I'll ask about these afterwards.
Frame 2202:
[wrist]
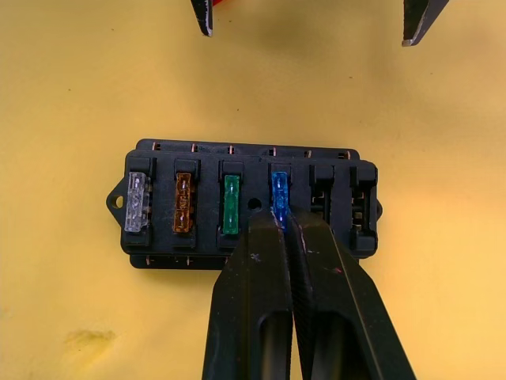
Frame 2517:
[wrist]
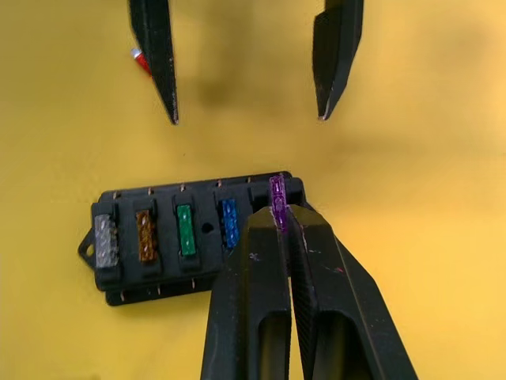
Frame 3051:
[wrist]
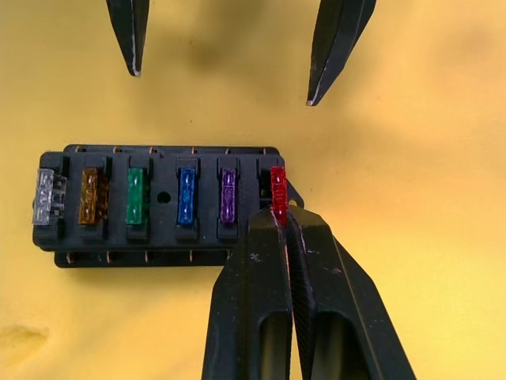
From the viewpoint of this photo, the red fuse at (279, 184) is 10.8 cm away.
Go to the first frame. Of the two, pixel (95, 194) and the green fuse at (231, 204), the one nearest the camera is the green fuse at (231, 204).
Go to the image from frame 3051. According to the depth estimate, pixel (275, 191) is 10.7 cm from the camera.
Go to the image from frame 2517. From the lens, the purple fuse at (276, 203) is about 10.4 cm away.
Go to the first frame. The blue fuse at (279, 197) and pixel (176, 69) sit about 7.6 cm from each other.
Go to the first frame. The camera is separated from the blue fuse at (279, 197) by 10.7 cm.
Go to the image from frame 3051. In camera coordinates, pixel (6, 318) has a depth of 12.8 cm.
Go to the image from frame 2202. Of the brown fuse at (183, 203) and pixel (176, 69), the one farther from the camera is pixel (176, 69).
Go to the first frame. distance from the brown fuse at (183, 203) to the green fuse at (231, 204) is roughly 1.7 cm
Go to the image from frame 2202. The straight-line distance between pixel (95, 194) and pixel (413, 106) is 14.9 cm.
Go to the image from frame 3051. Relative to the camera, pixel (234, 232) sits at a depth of 11.5 cm.
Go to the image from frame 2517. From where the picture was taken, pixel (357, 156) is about 17.9 cm away.
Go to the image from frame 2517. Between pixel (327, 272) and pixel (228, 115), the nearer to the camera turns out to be pixel (327, 272).
